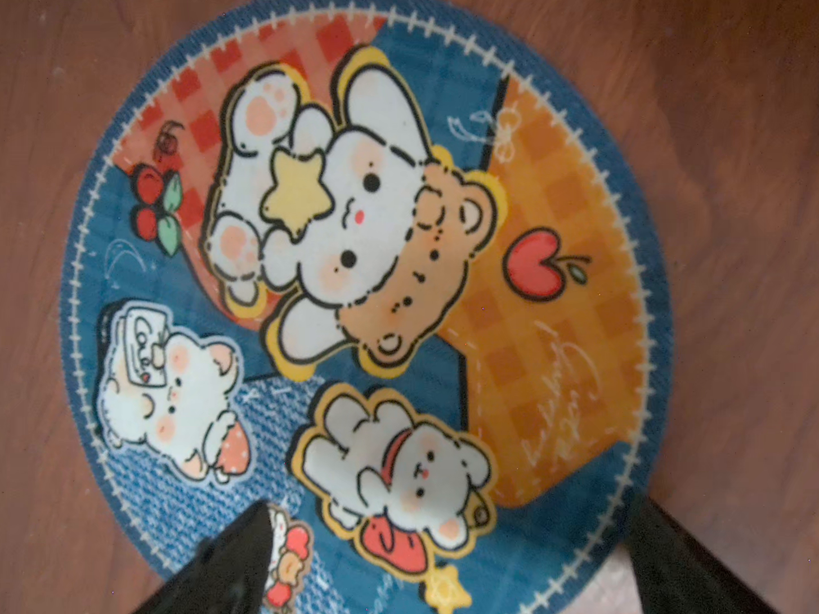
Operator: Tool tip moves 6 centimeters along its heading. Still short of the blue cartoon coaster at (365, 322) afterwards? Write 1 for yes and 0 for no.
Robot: 0
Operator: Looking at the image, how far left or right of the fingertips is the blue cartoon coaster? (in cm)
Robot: left: 2.4
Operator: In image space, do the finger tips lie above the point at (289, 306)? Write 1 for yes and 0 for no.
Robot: 0
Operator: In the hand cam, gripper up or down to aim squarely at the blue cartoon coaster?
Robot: up
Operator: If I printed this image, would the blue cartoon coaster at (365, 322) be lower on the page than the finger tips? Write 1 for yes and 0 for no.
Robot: 0
